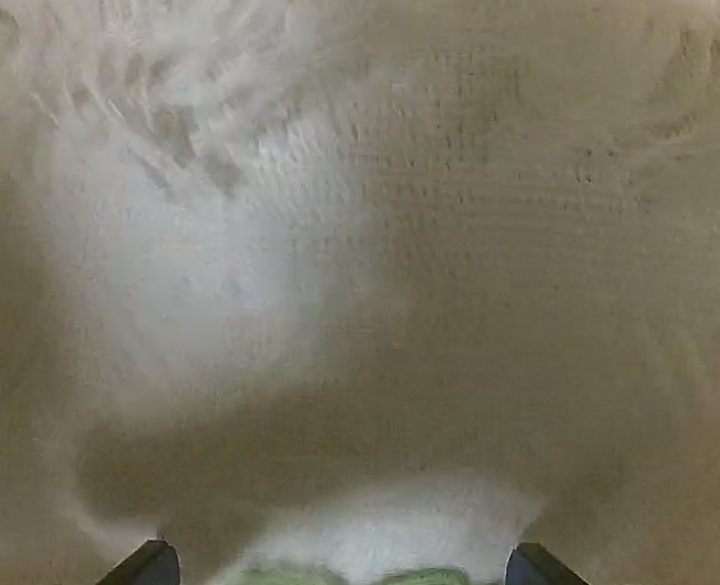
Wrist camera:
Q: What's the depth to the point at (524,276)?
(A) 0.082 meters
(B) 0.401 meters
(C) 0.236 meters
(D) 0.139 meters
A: (D) 0.139 meters
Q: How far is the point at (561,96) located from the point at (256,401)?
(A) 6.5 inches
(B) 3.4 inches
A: (B) 3.4 inches
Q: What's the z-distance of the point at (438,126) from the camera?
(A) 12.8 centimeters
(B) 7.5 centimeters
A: (A) 12.8 centimeters
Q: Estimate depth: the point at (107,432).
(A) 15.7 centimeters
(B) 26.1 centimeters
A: (A) 15.7 centimeters
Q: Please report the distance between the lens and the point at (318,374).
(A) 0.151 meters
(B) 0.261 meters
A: (A) 0.151 meters
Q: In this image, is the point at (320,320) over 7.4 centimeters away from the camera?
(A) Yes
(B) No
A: (A) Yes
